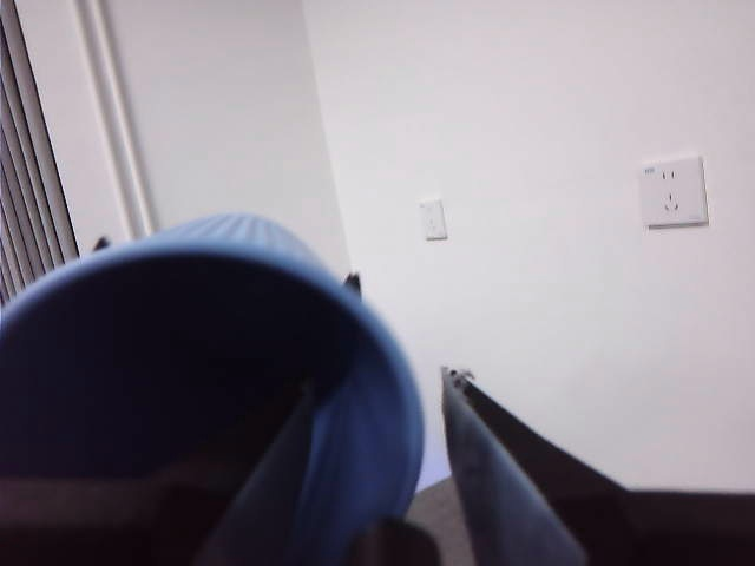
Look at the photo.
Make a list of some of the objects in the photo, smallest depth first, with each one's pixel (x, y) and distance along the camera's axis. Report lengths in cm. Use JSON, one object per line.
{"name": "white wall socket", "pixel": [673, 192], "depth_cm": 71.9}
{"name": "white wall socket", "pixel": [432, 210], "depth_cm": 112.7}

